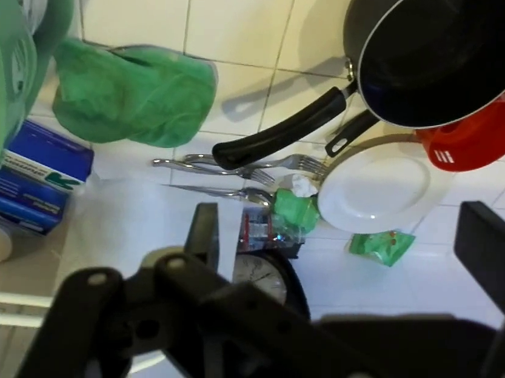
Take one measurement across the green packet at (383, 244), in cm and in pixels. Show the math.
Physical span ≈ 9.3 cm
Endpoints: (353, 235), (405, 252)
Span in pixels = √((405 - 353)² + (252 - 235)²) = 55 px
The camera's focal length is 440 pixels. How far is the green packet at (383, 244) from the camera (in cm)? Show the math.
Depth = focal length · physical span / span in pixels = 440 · 9.3 / 55 = 74.4 cm
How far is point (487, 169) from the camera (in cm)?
70.0
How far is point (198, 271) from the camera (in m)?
0.112
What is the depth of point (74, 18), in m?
0.481
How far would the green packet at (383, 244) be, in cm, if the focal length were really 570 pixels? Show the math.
Depth = focal length · physical span / span in pixels = 570 · 9.3 / 55 = 96.4 cm
